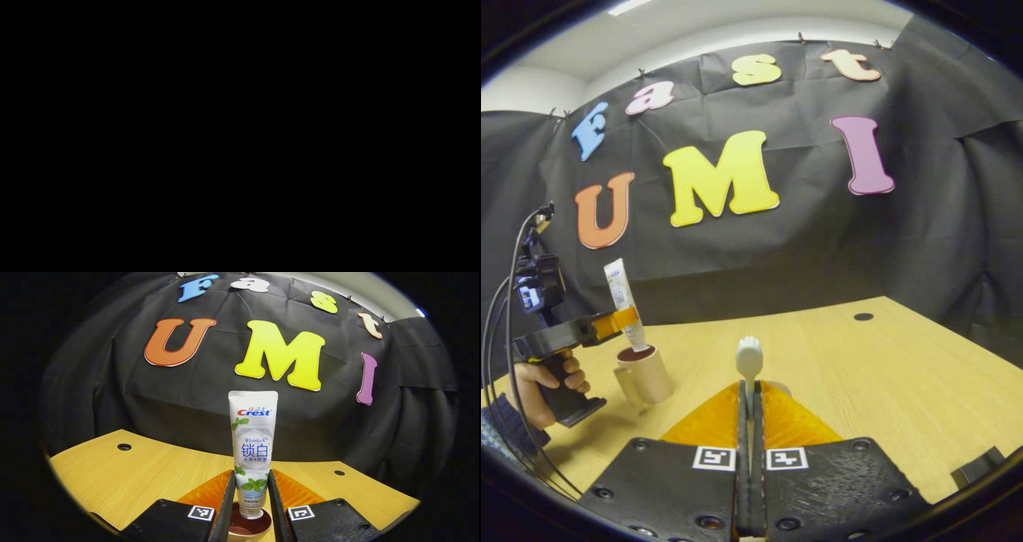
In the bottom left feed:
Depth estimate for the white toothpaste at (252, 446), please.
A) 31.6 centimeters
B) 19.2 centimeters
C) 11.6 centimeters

C

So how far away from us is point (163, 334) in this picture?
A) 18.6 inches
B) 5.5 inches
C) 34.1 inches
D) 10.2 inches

A

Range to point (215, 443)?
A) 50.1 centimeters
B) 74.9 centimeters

A

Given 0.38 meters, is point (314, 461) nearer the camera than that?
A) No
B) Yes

A

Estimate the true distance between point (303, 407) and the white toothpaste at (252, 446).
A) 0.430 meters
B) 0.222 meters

A

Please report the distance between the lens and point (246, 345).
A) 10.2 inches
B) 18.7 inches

B

